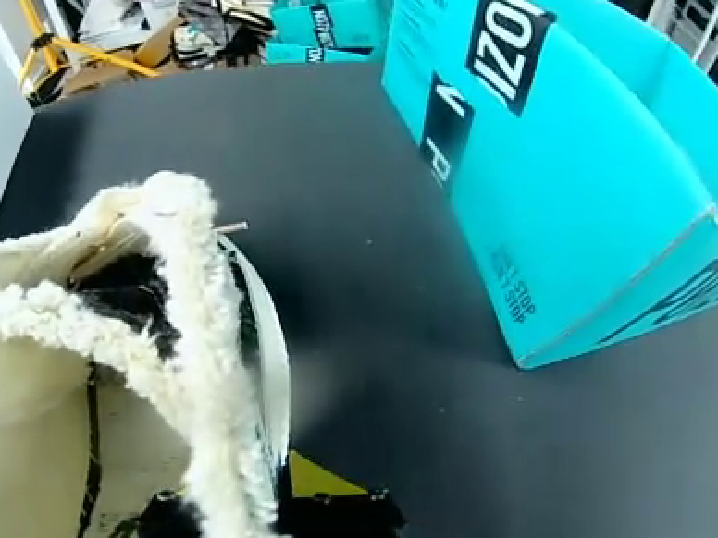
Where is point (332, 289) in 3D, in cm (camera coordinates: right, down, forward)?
(-1.6, 1.2, 22.8)

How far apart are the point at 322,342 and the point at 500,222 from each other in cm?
12.3

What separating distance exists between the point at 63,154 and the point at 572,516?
1.574ft

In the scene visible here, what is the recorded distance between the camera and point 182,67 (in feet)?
4.566

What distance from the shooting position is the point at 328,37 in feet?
3.675

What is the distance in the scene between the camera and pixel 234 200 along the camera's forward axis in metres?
0.254

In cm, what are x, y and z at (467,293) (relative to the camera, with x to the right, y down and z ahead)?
(6.9, 1.4, 24.1)

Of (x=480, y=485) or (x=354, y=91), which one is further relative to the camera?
(x=354, y=91)

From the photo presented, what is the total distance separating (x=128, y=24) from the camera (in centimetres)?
156.0

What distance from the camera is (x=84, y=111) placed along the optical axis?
30.1 cm

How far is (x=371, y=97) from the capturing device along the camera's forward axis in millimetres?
340

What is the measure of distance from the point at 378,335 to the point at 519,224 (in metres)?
0.100

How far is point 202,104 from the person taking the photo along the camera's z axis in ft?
1.022

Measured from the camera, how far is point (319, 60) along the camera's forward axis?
3.661ft

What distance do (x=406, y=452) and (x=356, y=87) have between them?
1.024 feet

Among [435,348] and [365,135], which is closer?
[435,348]

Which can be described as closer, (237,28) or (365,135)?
(365,135)
